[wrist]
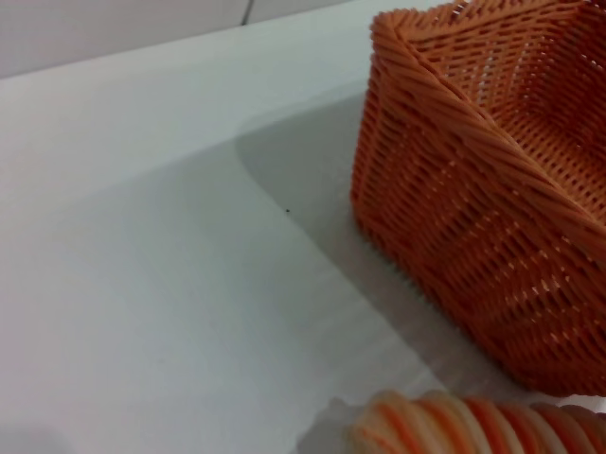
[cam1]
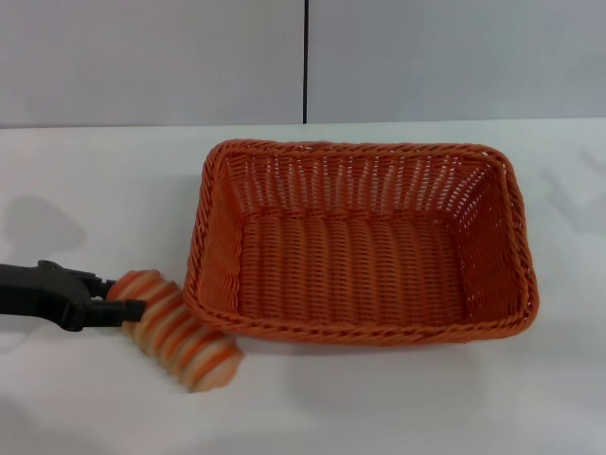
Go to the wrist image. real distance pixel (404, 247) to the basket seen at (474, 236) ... 44 mm
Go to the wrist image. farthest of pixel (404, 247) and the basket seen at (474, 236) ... pixel (404, 247)
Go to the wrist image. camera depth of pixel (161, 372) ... 207 mm
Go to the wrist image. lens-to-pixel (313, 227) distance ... 281 mm
